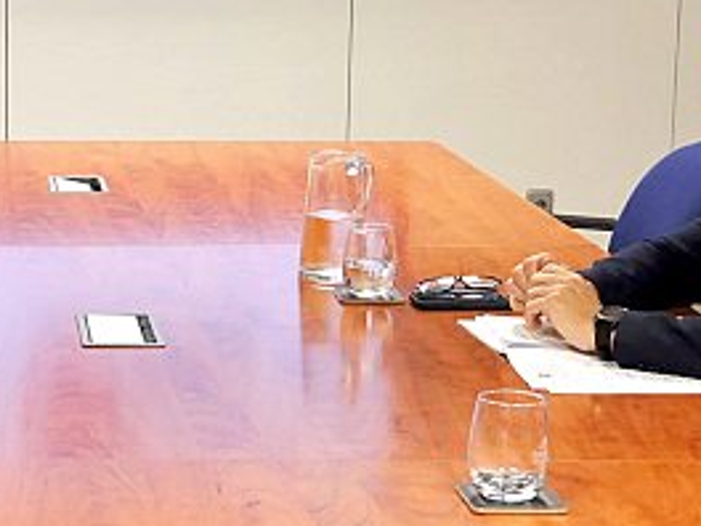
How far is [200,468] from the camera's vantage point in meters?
2.35

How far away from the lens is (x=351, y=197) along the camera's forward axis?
3570mm

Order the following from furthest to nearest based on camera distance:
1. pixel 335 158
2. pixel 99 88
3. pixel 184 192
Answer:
1. pixel 99 88
2. pixel 184 192
3. pixel 335 158

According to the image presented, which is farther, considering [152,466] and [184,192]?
[184,192]

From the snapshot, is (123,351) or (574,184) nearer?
(123,351)

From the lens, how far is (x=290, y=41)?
6.71 metres

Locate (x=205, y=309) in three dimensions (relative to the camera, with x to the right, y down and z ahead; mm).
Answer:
(-233, 75, 3196)

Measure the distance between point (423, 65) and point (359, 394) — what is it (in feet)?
13.7

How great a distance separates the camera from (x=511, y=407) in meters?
2.26

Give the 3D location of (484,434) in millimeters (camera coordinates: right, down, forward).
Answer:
(149, 192, 2269)

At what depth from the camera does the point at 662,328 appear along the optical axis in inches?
115

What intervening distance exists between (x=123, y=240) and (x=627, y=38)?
3.53 m

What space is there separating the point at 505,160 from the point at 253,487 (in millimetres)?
4756

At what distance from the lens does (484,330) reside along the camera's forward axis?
10.3 ft

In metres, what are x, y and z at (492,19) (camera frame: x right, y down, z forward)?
(0.48, -0.83, 6.82)

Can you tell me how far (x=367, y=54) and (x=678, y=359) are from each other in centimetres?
399

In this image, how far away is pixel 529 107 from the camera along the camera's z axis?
273 inches

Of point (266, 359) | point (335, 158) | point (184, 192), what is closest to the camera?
point (266, 359)

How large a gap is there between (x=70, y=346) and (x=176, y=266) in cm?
62

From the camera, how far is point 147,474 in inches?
91.6

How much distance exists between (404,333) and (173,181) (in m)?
1.53

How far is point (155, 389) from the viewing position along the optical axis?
271 centimetres
